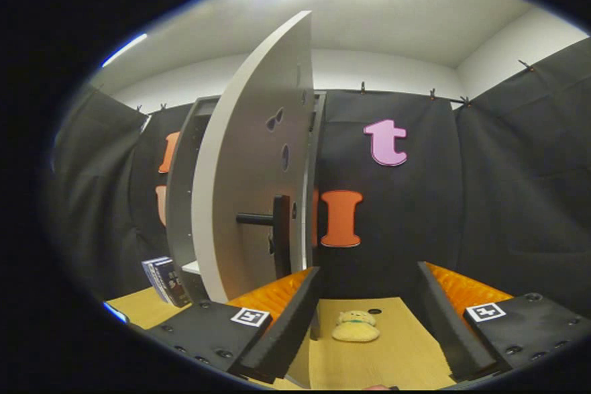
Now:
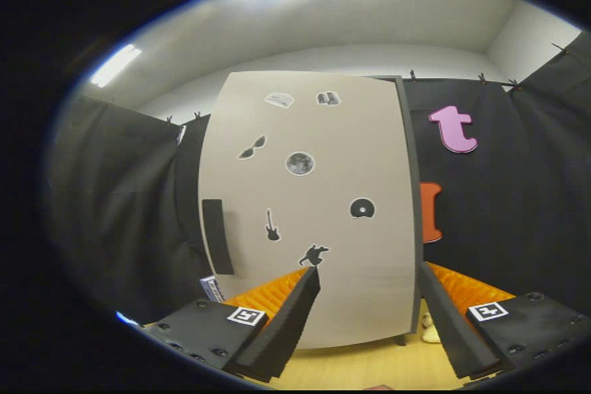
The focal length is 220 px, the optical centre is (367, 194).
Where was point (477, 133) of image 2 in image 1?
[408, 148]
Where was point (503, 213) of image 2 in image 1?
[424, 226]
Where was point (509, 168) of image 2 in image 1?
[437, 183]
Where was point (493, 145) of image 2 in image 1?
[422, 160]
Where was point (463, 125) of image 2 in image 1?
[397, 139]
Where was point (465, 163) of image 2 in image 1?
[390, 175]
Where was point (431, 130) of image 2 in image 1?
[363, 142]
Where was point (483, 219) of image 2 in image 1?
[402, 230]
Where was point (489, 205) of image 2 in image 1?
[410, 217]
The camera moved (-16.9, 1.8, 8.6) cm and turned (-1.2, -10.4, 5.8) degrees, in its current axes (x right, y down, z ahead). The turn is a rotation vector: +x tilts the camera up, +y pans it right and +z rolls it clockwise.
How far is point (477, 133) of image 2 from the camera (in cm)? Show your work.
Match in image 1: (408, 148)
Lens distortion: too large to triangulate
Depth ≈ 98.7 cm
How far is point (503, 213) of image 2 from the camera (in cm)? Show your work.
Match in image 1: (424, 226)
Lens distortion: too large to triangulate
Depth ≈ 93.7 cm
